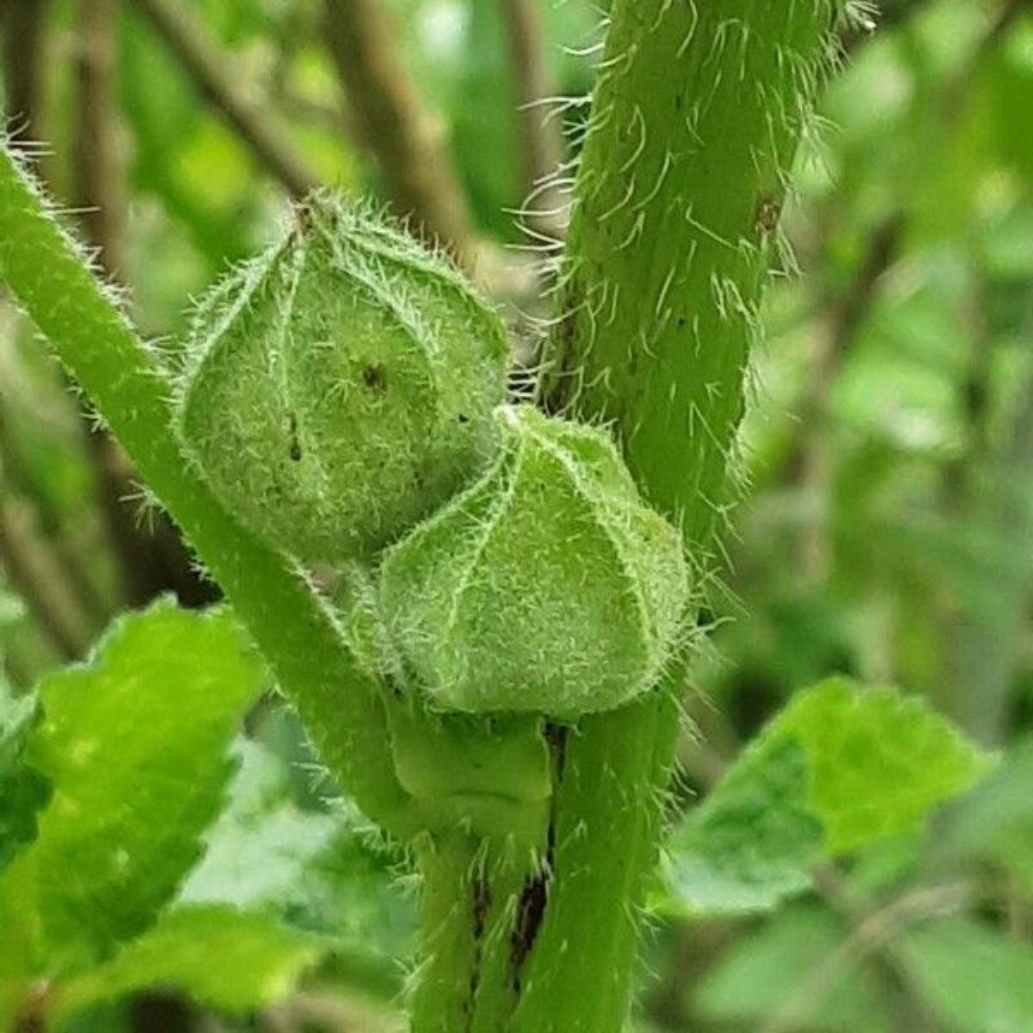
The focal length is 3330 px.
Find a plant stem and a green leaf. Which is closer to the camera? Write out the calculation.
Plant stem: at (465, 937), depth ≈ 15.8 cm
Green leaf: at (815, 796), depth ≈ 20.2 cm
Compare the depths: 15.8 < 20.2
Answer: plant stem
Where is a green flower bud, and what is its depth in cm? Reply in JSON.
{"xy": [341, 384], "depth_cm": 14.7}
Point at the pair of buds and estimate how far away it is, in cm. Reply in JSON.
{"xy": [429, 474], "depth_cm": 14.9}
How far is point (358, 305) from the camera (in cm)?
14.8
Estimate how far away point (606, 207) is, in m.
0.154
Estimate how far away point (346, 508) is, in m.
0.147
